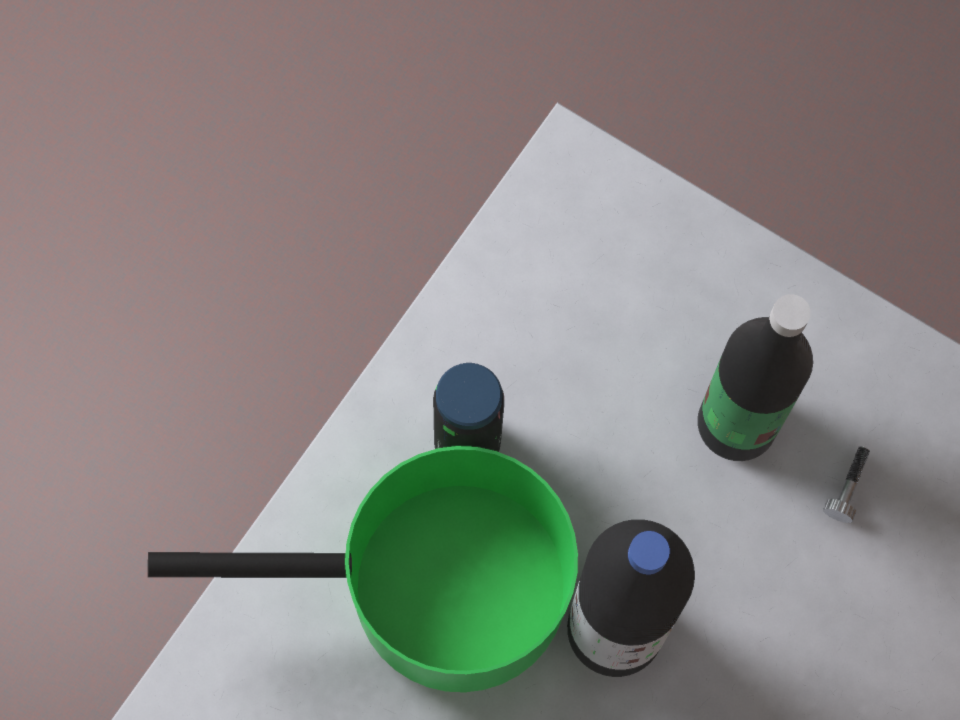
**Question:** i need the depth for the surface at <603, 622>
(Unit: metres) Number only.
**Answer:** 1.54

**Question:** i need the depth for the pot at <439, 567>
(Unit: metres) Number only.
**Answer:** 1.75

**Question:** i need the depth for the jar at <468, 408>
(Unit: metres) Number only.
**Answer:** 1.65

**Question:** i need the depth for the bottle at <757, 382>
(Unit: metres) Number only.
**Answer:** 1.61

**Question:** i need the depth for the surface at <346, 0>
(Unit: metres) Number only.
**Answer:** 2.79

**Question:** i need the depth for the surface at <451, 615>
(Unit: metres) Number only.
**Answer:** 1.74

